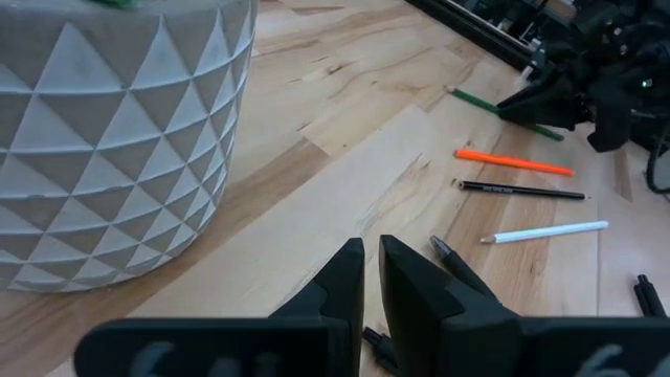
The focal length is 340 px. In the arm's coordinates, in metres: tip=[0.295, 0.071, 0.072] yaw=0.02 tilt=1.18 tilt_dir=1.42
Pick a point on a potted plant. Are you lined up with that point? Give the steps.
Potted plant: pixel (116, 126)
Spot straight below the gripper: (298, 343)
Offset right in the image ≈ -0.078 m
Offset up in the image ≈ 0.010 m
Image right, in the arm's axes = (cos(yaw), sin(yaw)) = (cos(0.02), sin(0.02)) = (1.000, 0.020)
Image up, in the arm's axes = (-sin(yaw), cos(yaw)) = (-0.020, 1.000)
Move = offset right × image right + offset up × image up = -0.078 × (1.000, 0.020) + 0.010 × (-0.020, 1.000) = (-0.078, 0.008) m
Target = tip + move = (0.295, 0.071) + (-0.078, 0.008) = (0.217, 0.079) m
Length of the move = √((-0.078)² + 0.008²) = 0.078 m
Lined up (within 0.02 m)? 0.078 ≥ 0.02, so no
